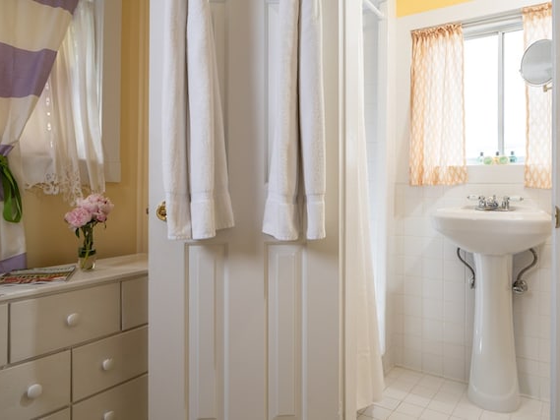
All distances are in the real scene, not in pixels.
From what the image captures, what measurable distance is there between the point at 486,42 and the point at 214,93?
1911 mm

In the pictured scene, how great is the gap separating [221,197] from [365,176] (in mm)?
893

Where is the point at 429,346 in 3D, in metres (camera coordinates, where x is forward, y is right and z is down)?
(2.28, 0.92, 0.84)

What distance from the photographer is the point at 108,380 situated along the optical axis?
4.65ft

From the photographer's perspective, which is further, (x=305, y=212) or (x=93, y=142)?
(x=93, y=142)

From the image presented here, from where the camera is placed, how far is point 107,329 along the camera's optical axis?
1413 millimetres

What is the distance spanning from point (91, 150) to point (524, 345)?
2444mm

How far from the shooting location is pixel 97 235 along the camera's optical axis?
1860 mm

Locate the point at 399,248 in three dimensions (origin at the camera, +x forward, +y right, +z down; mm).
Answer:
(2368, 761, 245)

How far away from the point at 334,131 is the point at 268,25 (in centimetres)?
39

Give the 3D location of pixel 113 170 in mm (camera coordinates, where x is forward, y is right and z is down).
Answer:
(1886, -847, -200)

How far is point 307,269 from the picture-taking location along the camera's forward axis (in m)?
1.15

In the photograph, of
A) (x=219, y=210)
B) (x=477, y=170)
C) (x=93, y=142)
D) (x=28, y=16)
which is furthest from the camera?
(x=477, y=170)

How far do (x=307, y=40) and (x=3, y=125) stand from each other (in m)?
1.20

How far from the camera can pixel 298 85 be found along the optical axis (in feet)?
3.59

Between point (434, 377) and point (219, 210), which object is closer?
point (219, 210)

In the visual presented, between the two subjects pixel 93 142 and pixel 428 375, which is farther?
pixel 428 375

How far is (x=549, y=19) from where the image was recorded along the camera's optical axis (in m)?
1.91

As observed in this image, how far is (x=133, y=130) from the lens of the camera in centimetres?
202

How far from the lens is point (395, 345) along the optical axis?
2.40m

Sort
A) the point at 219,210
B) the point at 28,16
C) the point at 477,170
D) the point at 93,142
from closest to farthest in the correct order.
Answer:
the point at 219,210 < the point at 28,16 < the point at 93,142 < the point at 477,170

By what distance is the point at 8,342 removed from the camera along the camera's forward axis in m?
1.15

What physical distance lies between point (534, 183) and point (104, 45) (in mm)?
2299
